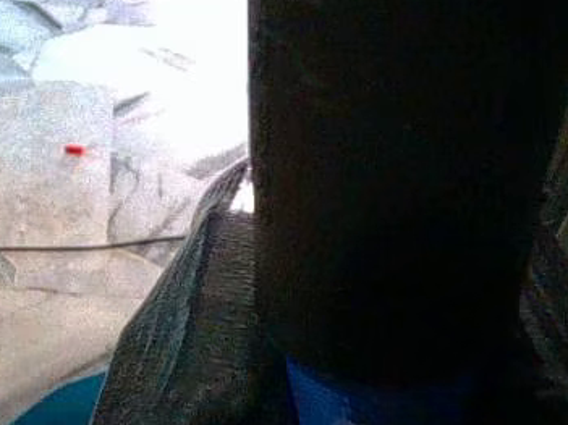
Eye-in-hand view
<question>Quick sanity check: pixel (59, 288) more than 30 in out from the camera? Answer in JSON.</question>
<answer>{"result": true}</answer>
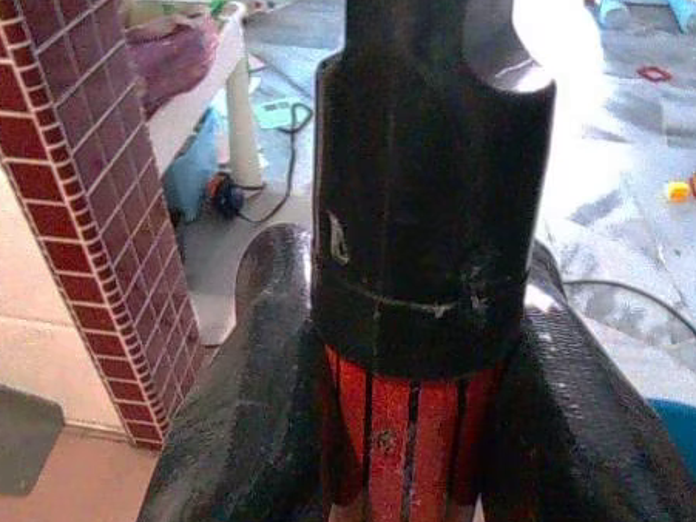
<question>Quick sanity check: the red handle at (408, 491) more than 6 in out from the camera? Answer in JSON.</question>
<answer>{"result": false}</answer>
